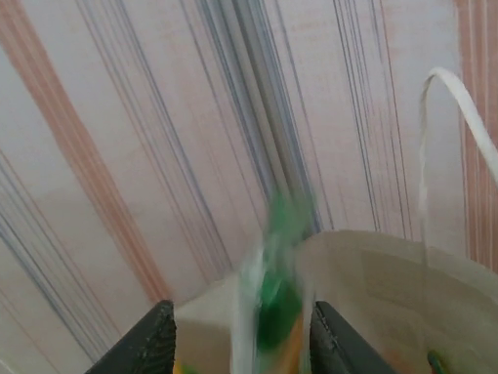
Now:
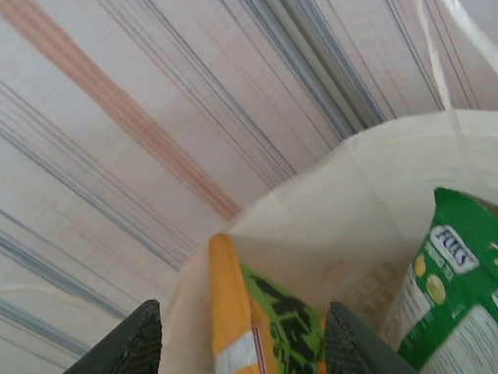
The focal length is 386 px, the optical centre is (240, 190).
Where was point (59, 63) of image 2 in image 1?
[23, 75]
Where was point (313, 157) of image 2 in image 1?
[248, 246]
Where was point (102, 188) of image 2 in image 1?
[19, 220]
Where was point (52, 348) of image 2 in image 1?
out of view
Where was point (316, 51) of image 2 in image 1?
[278, 148]
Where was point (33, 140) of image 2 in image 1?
out of view
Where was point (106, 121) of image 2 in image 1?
[53, 149]
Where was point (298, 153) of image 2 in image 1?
[235, 238]
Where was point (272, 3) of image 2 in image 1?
[252, 93]
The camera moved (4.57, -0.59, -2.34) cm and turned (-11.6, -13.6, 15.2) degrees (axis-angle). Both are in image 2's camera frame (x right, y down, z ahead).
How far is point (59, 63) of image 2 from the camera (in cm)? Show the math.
Match in image 1: (23, 75)
Lens distortion: small
With the camera's turn undone = (23, 75) rotated by (11.6, 13.6, -15.2) degrees = (90, 51)
Disparity in x = 90 − 59 = 31 px
Pixels from centre = 90 − 240 = -150 px
Depth = (focal length × move right − pixels from centre × move ahead) / disparity = (386 × 4.57 − (-150) × (-2.34)) / 31 = (1764.02 − 351) / 31 = 1413.02 / 31 = 45.6 cm
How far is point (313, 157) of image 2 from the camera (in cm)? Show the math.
Match in image 1: (248, 246)
Lens distortion: small
With the camera's turn undone = (248, 246) rotated by (11.6, 13.6, -15.2) degrees = (345, 152)
Disparity in x = 345 − 313 = 32 px
Pixels from centre = 345 − 240 = 105 px
Depth = (focal length × move right − pixels from centre × move ahead) / disparity = (386 × 4.57 − 105 × (-2.34)) / 32 = (1764.02 − (-245.7)) / 32 = 2009.72 / 32 = 62.8 cm
